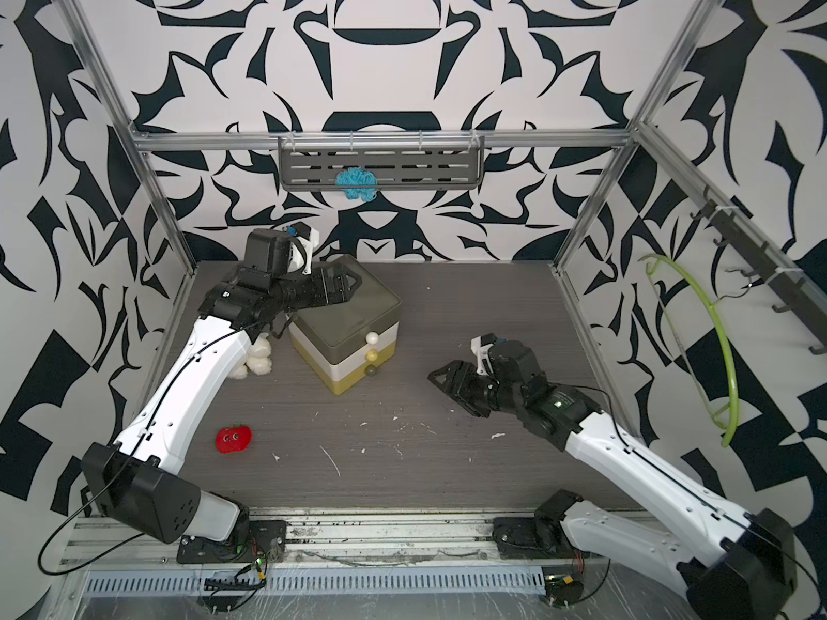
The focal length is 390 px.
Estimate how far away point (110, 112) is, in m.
0.869
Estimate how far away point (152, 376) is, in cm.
102.9
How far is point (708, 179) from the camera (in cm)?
75.7
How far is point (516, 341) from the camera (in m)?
0.619
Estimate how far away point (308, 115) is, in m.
0.920
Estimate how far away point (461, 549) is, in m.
0.748
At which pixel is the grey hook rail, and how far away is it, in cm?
(731, 225), 66.0 cm
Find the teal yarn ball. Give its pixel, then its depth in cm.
(356, 183), 93.1 cm
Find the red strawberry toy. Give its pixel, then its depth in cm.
(234, 437), 84.7 cm
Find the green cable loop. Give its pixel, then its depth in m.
(645, 260), 0.886 m
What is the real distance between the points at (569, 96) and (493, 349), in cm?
66.3
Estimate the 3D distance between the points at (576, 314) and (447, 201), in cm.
51.4
